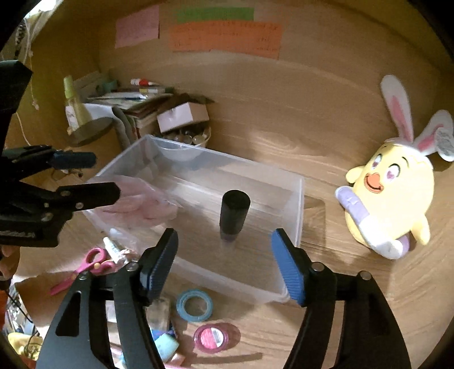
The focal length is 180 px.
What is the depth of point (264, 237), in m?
0.233
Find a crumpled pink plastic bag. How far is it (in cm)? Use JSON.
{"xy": [142, 199], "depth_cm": 17.9}
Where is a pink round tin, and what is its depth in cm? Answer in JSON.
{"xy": [215, 336], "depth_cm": 13.1}
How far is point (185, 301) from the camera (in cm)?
15.7
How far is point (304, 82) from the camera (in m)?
0.224
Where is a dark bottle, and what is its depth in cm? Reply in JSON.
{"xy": [234, 213], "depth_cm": 15.4}
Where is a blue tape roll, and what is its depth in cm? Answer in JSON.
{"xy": [194, 305], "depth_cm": 16.4}
